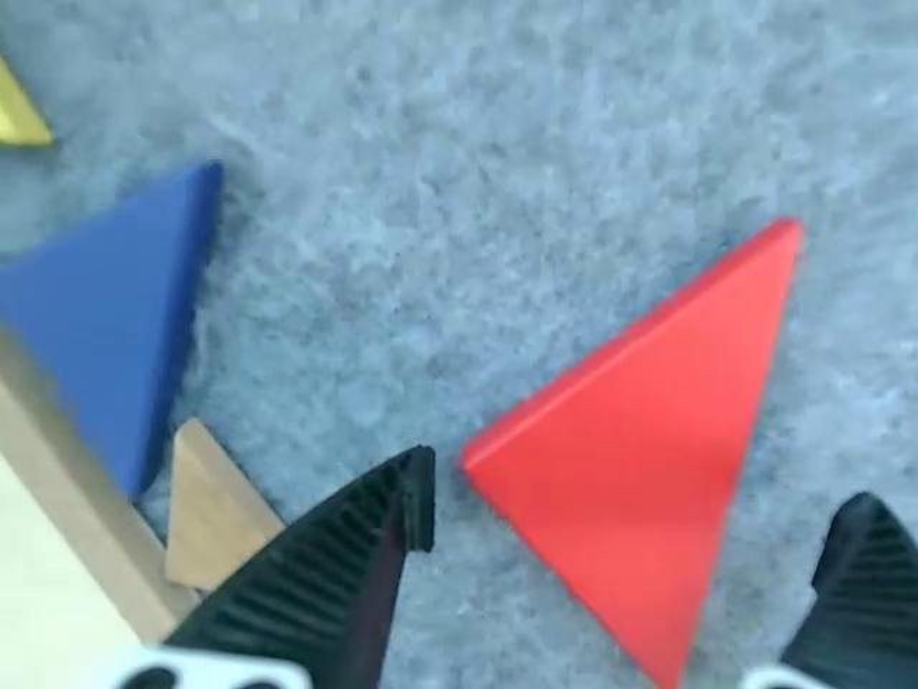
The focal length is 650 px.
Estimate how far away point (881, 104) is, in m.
0.099
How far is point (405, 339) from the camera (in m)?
0.117
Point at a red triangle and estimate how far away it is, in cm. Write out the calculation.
Position in the image: (646, 445)
Edge pixels: (530, 398), (744, 458)
Size in the image = sqrt((744 - 530)^2 + (458 - 398)^2) = 222 px
Real size ≈ 3.8 cm
Depth = focal length * real size / size in the image = 650 * 3.8 / 222 = 11.1 cm
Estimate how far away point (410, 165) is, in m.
0.107
